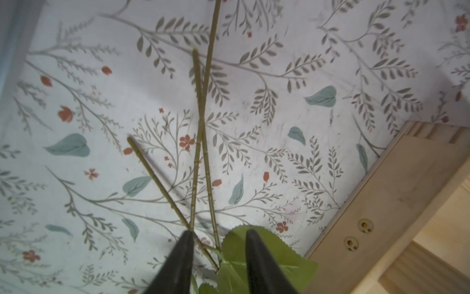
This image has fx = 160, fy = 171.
From the fingertips, the distance to the red bloom at 186,141 comes to 81 mm.
From the fingertips, the distance to the orange bloom at 66,114 comes to 148 mm.
